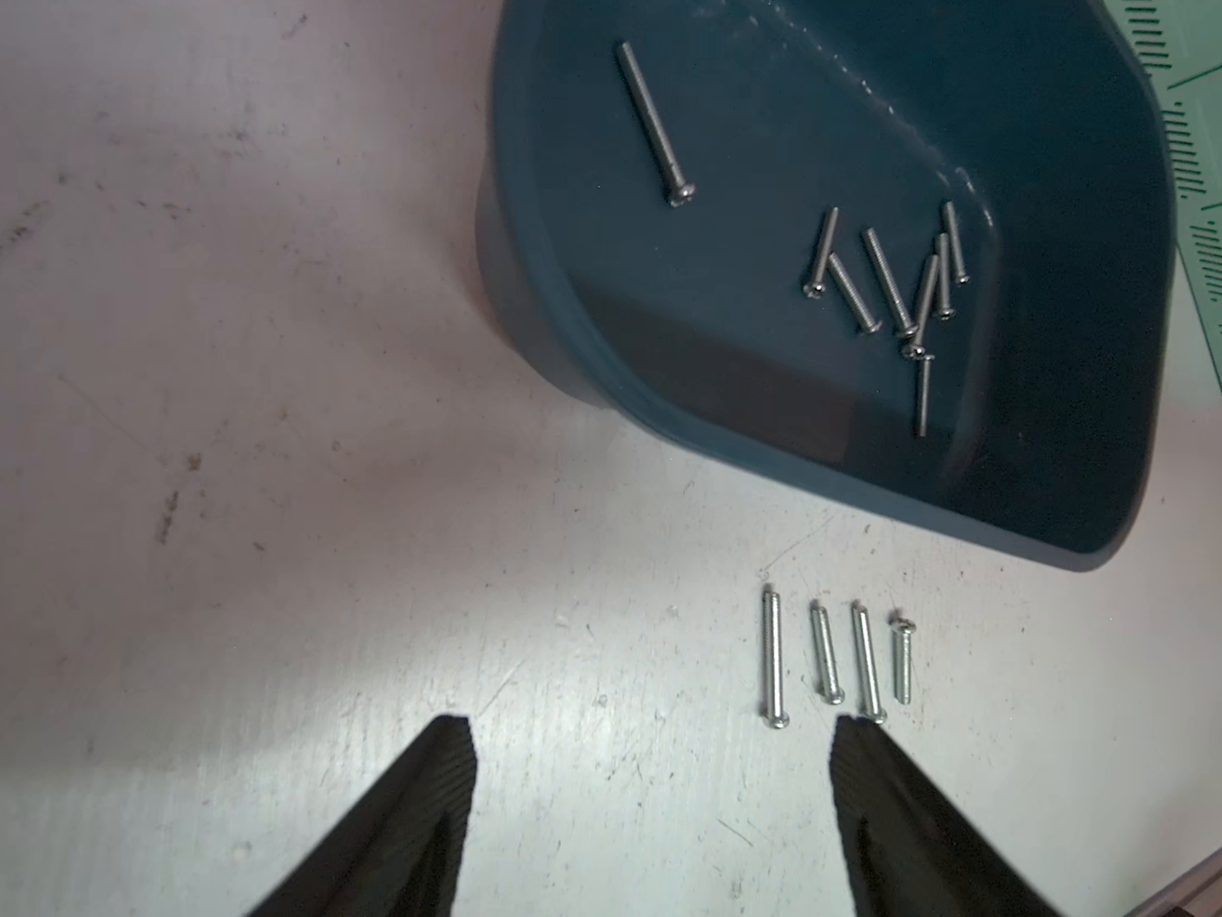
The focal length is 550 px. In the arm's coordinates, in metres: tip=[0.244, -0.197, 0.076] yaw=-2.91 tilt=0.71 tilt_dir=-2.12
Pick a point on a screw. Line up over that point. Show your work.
Screw: at (676, 186)
Spot straight below the gripper: (524, 639)
Error right in the image ≈ 0.043 m
Error up in the image ≈ 0.120 m
Image right, in the arm's axes = (cos(yaw), sin(yaw)) = (cos(-2.91), sin(-2.91)) = (-0.973, -0.230)
Image up, in the arm's axes = (-sin(yaw), cos(yaw)) = (0.230, -0.973)
Move = error right · image right + error up · image up = 0.043 · (-0.973, -0.230) + 0.120 · (0.230, -0.973) = (-0.014, -0.127) m
Goal = tip + move = (0.244, -0.197) + (-0.014, -0.127) = (0.230, -0.324) m
Length of the move = √((-0.014)² + (-0.127)²) = 0.128 m
Lined up before moving (within 0.02 m)? 0.128 ≥ 0.02, so no
